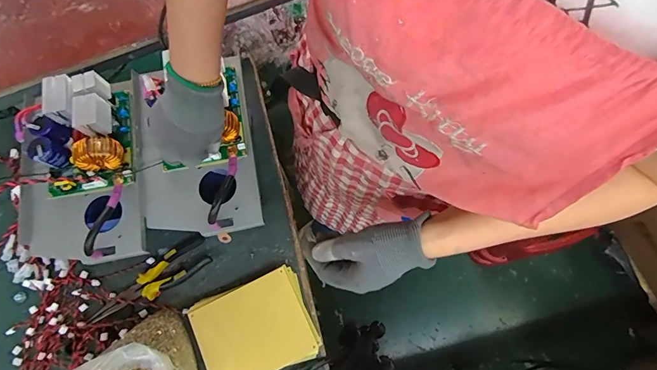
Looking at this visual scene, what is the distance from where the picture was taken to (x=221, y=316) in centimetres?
54.5

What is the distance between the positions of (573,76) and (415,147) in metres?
0.124

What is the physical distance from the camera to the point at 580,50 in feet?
0.574

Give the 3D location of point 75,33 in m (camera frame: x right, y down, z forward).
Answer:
(-0.432, -0.259, 0.632)

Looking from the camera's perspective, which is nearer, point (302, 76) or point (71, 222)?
point (302, 76)

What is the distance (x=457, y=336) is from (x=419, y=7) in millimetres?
1256

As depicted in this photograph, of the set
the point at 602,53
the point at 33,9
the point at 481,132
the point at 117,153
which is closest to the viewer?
the point at 602,53

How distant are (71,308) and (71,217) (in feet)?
0.473

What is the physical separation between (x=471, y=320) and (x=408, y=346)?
22.6cm

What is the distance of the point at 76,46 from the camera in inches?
24.48

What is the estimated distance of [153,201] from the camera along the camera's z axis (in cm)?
53.2

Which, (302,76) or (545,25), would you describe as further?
(302,76)

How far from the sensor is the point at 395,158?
327mm

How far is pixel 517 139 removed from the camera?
222 millimetres

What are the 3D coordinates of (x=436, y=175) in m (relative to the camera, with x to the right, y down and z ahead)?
(0.087, -0.008, 0.301)

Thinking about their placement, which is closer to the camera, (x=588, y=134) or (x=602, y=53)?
(x=602, y=53)

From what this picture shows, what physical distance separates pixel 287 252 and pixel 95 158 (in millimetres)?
298

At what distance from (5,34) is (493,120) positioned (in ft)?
2.634

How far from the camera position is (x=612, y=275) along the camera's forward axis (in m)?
1.209

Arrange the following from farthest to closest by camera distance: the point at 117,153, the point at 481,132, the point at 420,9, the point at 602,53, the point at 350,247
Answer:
the point at 117,153, the point at 350,247, the point at 481,132, the point at 420,9, the point at 602,53

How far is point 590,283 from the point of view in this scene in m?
1.220

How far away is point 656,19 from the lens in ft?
0.532

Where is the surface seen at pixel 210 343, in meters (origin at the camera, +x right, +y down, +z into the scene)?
(-0.169, 0.225, 0.532)
